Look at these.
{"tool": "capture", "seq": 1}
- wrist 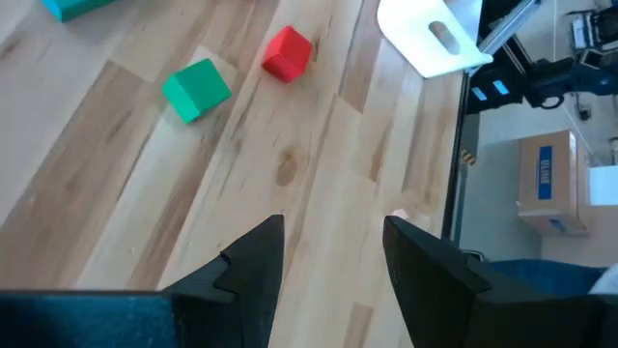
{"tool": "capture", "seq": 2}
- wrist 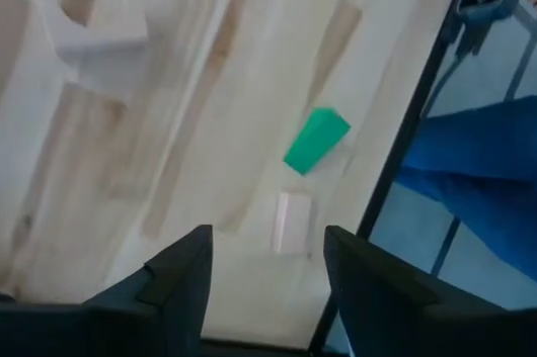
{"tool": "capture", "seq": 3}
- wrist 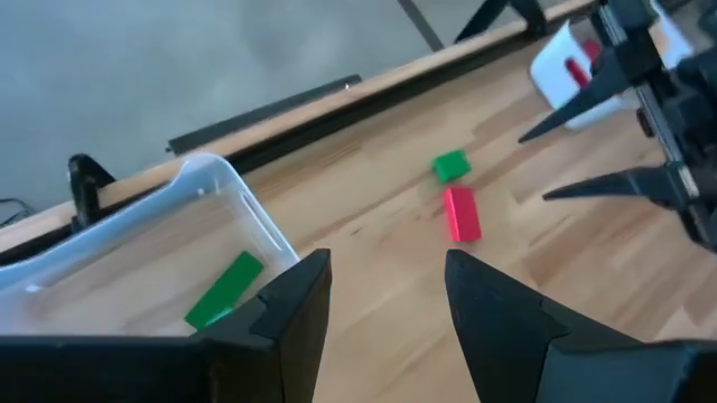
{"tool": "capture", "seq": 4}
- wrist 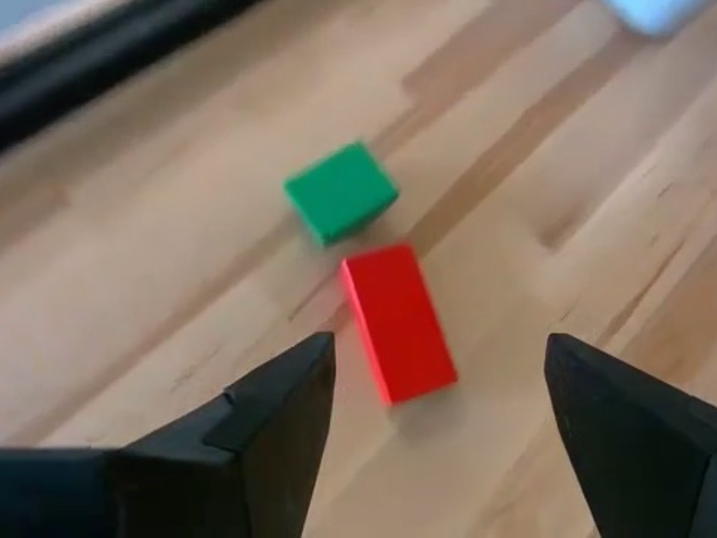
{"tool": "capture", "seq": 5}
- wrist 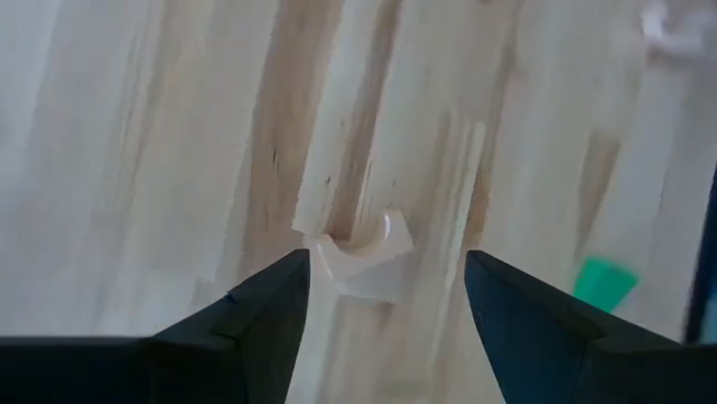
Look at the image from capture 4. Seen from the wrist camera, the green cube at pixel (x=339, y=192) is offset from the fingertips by 4 cm left.
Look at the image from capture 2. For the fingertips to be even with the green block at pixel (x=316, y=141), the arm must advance 22 cm.
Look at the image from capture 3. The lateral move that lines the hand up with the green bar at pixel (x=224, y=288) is 13 cm left.
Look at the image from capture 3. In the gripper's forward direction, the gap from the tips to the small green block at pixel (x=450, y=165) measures 31 cm.
